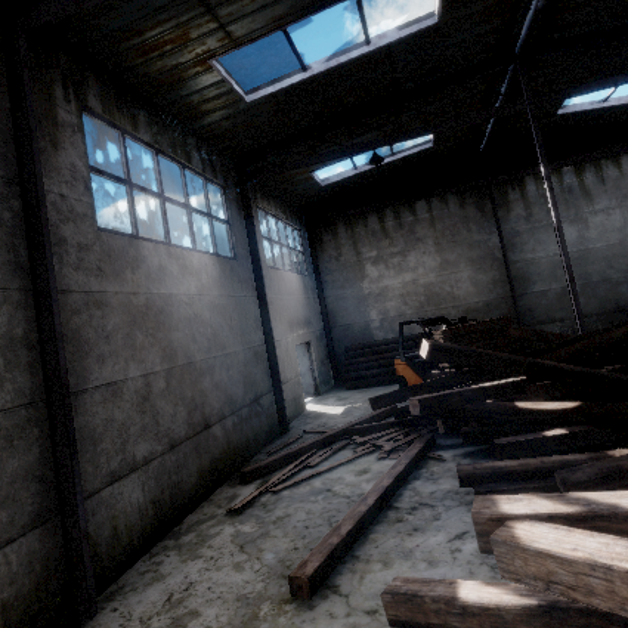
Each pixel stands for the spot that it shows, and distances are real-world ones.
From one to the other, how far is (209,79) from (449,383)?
7.80m

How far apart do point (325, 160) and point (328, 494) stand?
8.71 m

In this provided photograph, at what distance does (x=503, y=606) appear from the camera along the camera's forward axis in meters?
3.03

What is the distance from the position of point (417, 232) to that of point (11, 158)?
1695 centimetres

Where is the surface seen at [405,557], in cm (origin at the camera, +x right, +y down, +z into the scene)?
(105, 280, 576)

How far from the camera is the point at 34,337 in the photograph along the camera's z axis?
5.62 meters

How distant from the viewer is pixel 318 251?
21.4m

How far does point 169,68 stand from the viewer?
333 inches

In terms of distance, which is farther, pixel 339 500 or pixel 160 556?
pixel 339 500

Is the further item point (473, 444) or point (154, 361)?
point (473, 444)

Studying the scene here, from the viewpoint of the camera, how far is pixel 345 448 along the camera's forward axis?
1077 cm

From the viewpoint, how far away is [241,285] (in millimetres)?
12420

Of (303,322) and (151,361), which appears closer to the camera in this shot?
(151,361)

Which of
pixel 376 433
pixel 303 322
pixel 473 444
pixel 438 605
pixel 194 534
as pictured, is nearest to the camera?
pixel 438 605

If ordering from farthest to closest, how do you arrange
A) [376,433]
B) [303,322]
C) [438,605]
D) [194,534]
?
[303,322] > [376,433] > [194,534] > [438,605]

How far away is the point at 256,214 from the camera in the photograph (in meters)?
14.6

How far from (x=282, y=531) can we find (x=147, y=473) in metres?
2.23

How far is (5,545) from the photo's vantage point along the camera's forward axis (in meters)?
4.92

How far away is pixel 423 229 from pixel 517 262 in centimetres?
402

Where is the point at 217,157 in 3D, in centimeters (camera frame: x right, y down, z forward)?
(-258, -423, 1230)

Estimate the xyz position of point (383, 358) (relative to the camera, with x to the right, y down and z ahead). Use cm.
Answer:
(272, 166, 1897)

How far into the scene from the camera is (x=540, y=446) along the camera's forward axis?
7.26m

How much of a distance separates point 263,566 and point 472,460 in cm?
426
